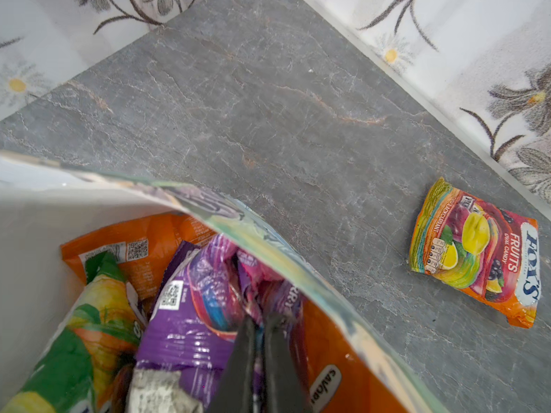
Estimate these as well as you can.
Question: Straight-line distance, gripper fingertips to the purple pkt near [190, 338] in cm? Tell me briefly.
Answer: Estimated at 2.7 cm.

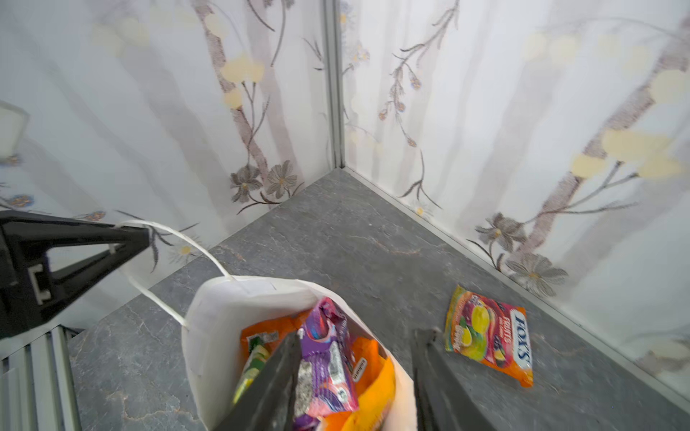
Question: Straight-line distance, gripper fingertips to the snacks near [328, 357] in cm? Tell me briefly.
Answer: Estimated at 17.9 cm.

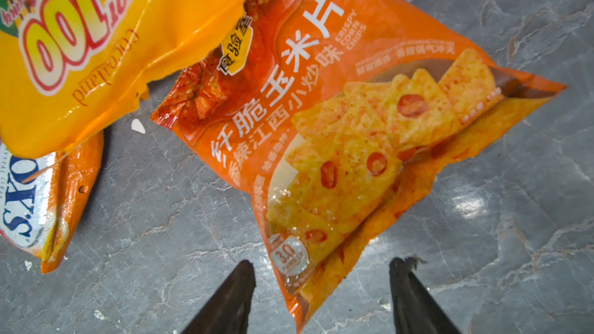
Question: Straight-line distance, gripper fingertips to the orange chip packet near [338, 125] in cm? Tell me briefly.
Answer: Estimated at 5.6 cm.

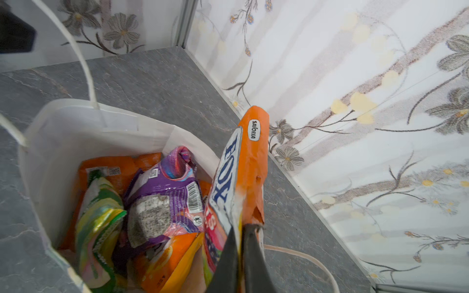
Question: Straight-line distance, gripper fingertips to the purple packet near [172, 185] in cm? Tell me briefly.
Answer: Estimated at 15.5 cm.

